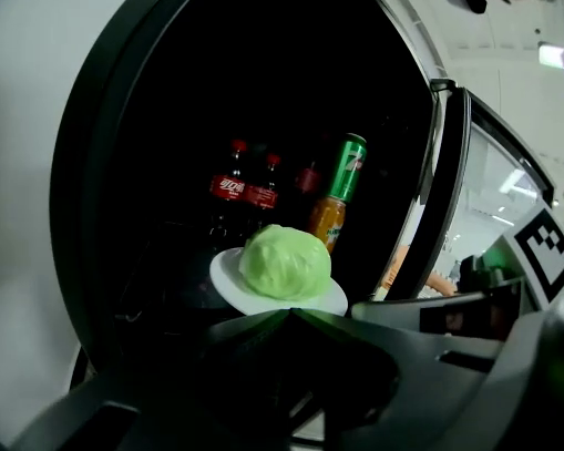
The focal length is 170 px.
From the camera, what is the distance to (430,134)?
0.194m

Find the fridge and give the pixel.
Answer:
(262, 81)

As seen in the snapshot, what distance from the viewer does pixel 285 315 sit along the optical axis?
9.5 cm

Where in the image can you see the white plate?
[226, 273]

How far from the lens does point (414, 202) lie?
227mm

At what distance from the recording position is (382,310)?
11.8 cm

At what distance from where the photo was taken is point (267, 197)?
28.8 centimetres

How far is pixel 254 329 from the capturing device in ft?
0.236
